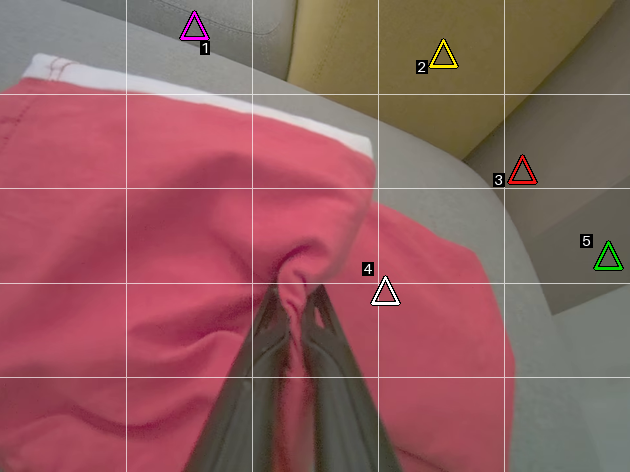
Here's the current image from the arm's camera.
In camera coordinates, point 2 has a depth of 0.408 m.
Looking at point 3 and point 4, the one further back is point 3.
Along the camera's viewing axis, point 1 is 0.437 m out.
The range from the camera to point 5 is 0.455 m.
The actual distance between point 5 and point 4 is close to 0.429 m.
